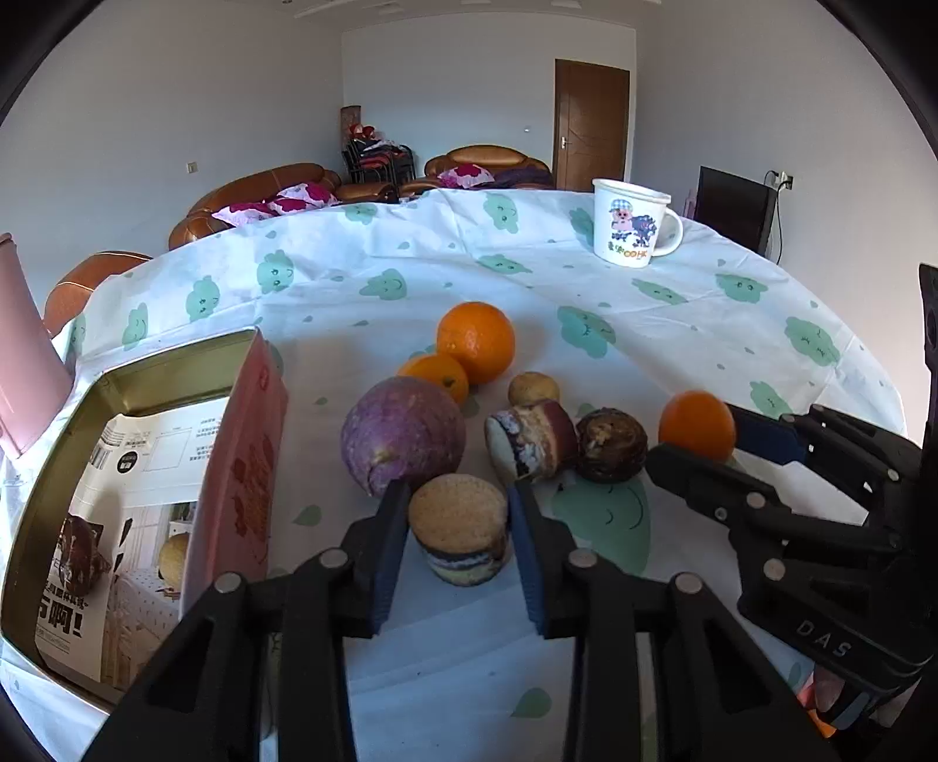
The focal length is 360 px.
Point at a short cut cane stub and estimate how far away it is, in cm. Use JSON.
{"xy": [459, 528], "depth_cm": 10.8}
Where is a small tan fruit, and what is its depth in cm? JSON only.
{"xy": [532, 388], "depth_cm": 17.4}
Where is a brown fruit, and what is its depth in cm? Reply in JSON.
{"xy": [611, 444], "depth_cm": 14.5}
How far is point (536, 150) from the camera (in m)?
3.380
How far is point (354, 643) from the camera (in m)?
0.101
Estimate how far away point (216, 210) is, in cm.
186.1
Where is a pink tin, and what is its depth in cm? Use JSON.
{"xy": [235, 469], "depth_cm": 11.7}
